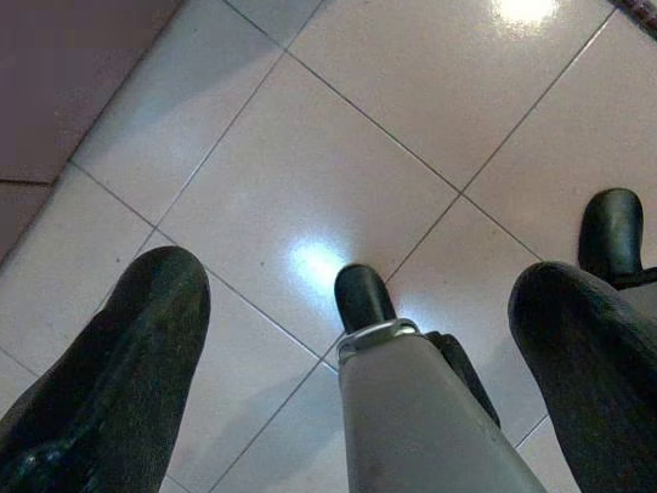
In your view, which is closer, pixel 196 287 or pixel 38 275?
pixel 196 287

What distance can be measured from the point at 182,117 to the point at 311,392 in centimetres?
41.2

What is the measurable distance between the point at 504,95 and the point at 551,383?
23.45 inches

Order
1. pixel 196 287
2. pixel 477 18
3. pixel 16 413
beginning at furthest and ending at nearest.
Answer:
pixel 477 18 → pixel 196 287 → pixel 16 413

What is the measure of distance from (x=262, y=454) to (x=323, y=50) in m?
0.563

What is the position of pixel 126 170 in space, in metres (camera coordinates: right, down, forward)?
(-0.270, -0.101, 0.654)

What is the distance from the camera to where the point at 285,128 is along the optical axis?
63.6 centimetres

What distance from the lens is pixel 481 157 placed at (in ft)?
2.051

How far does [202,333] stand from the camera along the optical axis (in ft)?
0.328

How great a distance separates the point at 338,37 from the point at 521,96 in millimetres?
241

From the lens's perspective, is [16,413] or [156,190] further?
[156,190]

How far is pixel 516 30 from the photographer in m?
0.603

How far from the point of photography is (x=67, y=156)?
607 mm

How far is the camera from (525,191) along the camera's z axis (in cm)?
63.5

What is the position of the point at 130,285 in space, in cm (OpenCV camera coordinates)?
(-3.4, 0.7, 8.4)

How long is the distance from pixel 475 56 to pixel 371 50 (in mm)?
130

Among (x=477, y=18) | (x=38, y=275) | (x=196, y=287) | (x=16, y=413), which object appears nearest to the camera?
(x=16, y=413)

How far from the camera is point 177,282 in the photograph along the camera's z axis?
0.287ft

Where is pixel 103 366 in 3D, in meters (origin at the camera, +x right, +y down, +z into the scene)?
(-0.030, 0.016, 0.063)

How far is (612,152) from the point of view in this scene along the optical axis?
24.41 inches

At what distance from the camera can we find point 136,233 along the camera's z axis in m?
0.659

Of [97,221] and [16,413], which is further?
[97,221]

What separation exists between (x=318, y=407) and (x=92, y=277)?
1.190 feet
